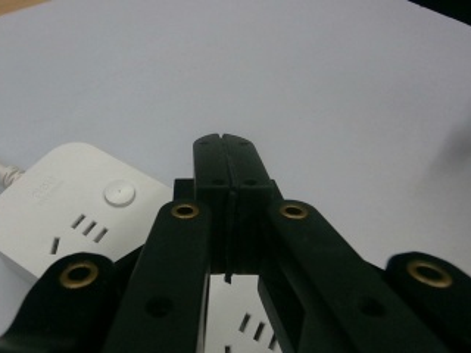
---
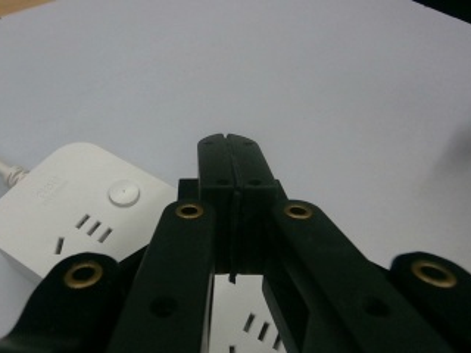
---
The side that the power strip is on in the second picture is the left.
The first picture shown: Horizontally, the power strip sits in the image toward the left.
